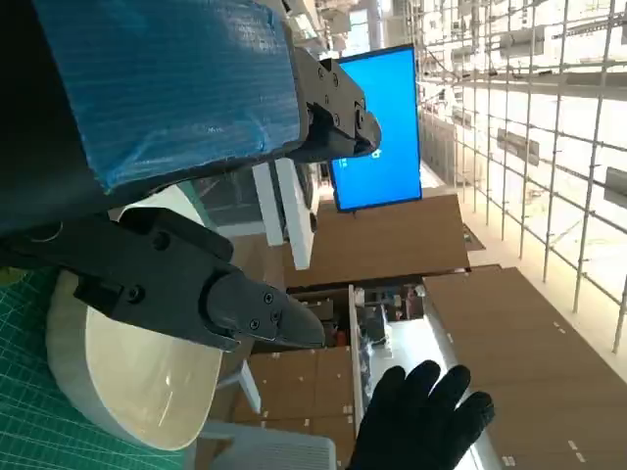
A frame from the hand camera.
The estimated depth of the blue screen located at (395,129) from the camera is 141.6 centimetres.
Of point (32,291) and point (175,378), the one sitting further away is point (175,378).
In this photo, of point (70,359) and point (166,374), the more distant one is point (166,374).
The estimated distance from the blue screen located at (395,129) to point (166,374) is 123.4 centimetres.
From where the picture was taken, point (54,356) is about 26.2 centimetres away.
